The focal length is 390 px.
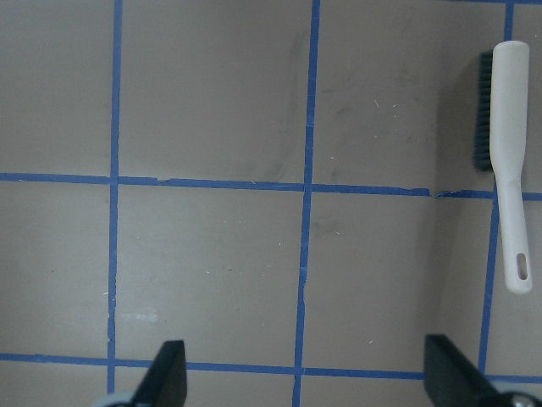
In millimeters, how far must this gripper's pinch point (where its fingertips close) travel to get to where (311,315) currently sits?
355

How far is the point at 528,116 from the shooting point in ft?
1.564

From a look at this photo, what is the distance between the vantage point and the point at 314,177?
0.489m

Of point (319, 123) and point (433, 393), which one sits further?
point (319, 123)

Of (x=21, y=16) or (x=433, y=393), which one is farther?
(x=21, y=16)

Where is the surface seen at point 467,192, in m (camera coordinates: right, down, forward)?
(0.243, -0.016, 0.487)

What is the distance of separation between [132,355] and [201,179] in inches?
9.76

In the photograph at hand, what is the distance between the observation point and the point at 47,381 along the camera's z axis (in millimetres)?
518

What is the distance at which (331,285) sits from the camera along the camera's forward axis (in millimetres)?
500

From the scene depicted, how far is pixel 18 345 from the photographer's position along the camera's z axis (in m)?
0.514

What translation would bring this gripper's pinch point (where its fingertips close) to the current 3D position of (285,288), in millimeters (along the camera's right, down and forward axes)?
(5, 49, 341)

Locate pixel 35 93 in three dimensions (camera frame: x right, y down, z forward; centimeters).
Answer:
(-29.3, -13.8, 48.5)

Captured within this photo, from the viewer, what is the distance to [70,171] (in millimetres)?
493

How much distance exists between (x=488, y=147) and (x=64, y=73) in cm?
52.7

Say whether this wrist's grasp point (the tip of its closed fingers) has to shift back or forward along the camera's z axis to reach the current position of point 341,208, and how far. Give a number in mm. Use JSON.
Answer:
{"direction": "forward", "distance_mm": 331}

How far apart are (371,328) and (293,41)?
370 millimetres

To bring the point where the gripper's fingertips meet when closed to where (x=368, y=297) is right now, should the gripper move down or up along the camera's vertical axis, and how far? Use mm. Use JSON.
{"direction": "down", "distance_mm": 60}

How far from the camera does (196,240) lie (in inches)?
19.60

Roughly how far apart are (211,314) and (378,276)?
8.63 inches

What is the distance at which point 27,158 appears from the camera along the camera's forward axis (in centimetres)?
49.2

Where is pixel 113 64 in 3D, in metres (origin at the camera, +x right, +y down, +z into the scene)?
(-0.193, -0.172, 0.480)

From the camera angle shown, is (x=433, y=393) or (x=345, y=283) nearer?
(x=433, y=393)

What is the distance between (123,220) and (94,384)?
0.222m

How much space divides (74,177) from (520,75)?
533 mm

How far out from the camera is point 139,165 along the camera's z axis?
19.32 inches
